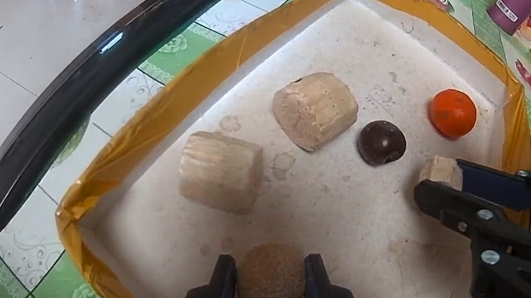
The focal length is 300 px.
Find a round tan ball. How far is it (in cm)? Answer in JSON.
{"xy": [270, 273], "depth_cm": 11.1}
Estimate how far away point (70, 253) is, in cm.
8.8
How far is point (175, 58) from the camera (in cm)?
17.4
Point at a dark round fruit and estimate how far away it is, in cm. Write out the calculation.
Position in the image: (380, 141)
Edge pixels: (374, 121), (387, 163)
Span in the image = sqrt((387 - 374)^2 + (163 - 121)^2) = 44 px
Actual span ≈ 2.4 cm
Distance from the camera = focal length * actual span / span in the image = 300 * 2.4 / 44 = 16.4 cm
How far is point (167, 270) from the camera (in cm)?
12.6
